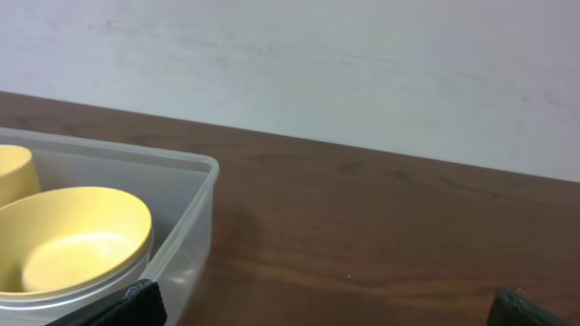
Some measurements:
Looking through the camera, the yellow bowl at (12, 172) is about 10.5 inches away.
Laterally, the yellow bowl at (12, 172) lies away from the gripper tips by 9.6 inches left.
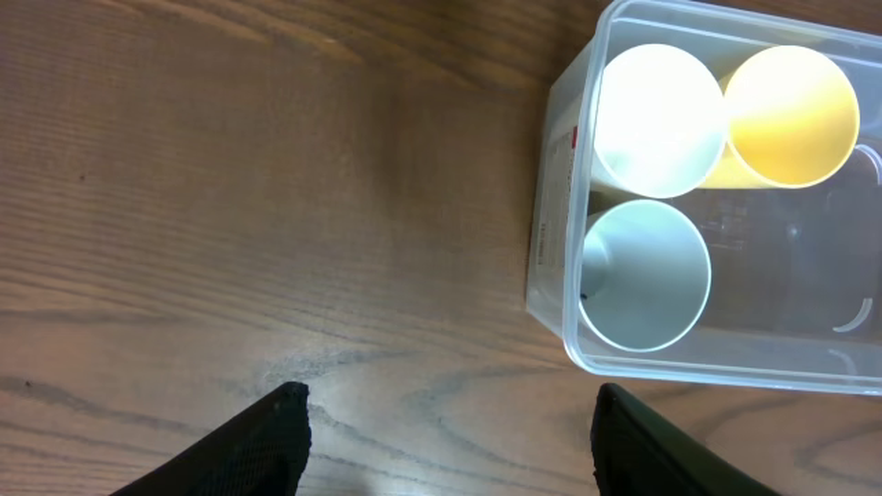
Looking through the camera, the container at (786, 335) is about 13.3 inches away.
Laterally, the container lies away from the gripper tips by 10.3 inches right.
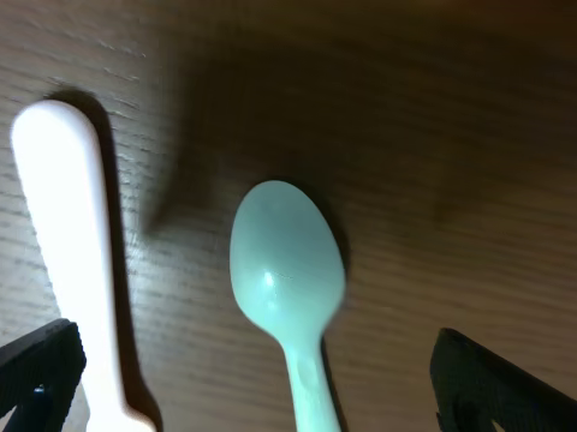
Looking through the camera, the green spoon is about 4.5 inches away.
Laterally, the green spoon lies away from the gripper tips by 0.4 inches right.
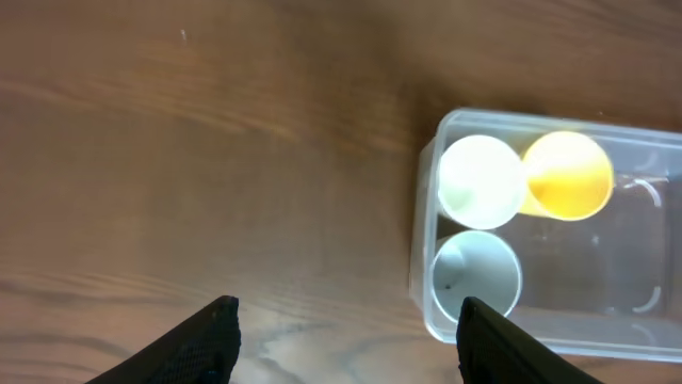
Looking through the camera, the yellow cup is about 12.2 inches away.
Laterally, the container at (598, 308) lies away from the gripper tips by 10.9 inches right.
